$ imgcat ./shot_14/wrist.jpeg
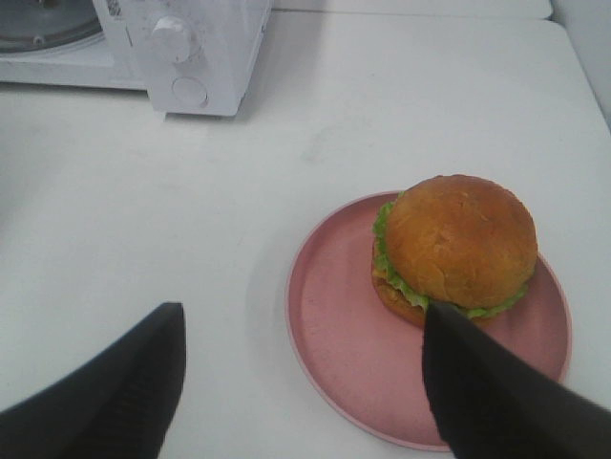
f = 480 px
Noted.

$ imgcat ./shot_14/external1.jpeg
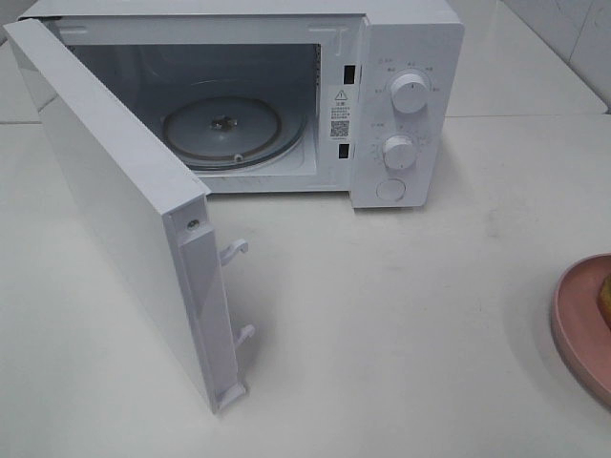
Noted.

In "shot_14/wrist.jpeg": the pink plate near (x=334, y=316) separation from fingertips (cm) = 26.6
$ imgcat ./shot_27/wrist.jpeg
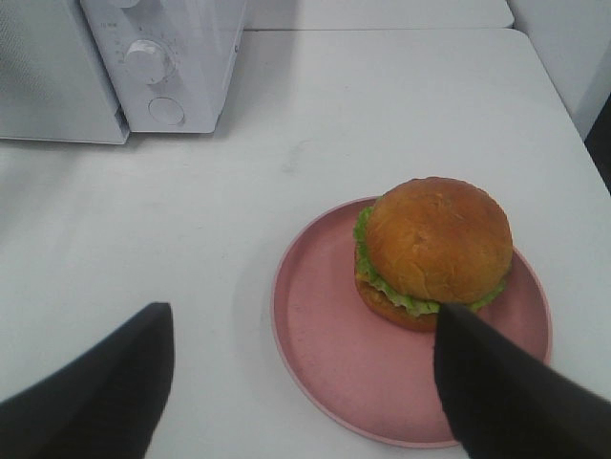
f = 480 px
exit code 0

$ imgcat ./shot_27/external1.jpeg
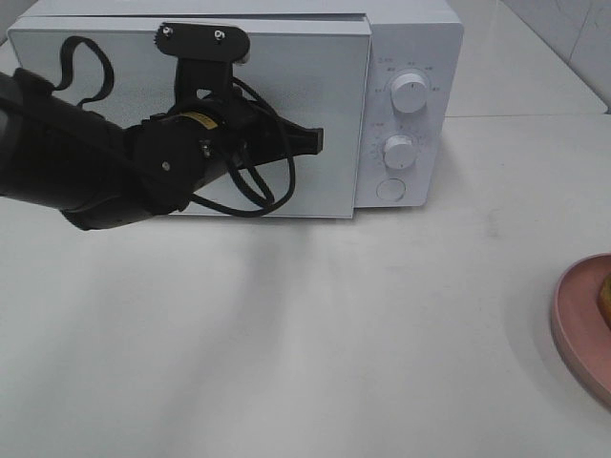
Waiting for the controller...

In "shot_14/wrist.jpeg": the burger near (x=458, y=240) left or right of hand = right
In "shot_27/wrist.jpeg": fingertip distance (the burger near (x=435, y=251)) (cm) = 20.2
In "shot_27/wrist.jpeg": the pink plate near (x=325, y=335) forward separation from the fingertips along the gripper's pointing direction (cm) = 21.3
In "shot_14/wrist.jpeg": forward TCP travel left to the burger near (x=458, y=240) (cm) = 17.0
